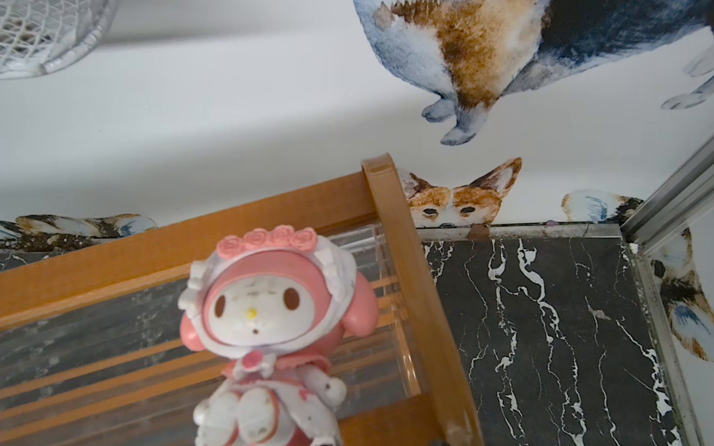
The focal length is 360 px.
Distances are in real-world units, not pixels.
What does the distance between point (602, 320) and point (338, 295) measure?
41.3 cm

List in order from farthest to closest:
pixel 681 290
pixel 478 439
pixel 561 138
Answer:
1. pixel 681 290
2. pixel 561 138
3. pixel 478 439

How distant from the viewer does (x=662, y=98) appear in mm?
300

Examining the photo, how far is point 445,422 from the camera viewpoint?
93 millimetres

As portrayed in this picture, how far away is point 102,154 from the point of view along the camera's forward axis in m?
0.401

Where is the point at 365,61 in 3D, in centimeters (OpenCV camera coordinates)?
(0.8, -11.7, 29.3)

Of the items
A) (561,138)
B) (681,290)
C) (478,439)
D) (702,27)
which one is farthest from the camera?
(681,290)

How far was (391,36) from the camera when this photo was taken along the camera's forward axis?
27.4 cm

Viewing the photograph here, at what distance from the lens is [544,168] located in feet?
1.249

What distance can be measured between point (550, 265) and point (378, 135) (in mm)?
259

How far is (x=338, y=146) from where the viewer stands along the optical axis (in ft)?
1.221

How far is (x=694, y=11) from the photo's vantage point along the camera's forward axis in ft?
0.795

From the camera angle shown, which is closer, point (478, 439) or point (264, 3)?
point (478, 439)

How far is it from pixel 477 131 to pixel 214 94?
23.8cm

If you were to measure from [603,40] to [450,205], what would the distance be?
22.2 centimetres

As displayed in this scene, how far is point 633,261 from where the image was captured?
41.3 cm

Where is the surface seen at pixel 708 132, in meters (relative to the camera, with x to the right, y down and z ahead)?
(0.344, -0.082, 0.330)

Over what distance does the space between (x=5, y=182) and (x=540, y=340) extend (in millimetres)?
637

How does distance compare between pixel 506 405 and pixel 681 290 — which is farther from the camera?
pixel 681 290

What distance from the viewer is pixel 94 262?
0.490 ft

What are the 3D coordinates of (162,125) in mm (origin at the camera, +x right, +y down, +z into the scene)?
(-181, -84, 362)

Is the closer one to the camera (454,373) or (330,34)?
(454,373)

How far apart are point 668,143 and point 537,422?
29.6 centimetres
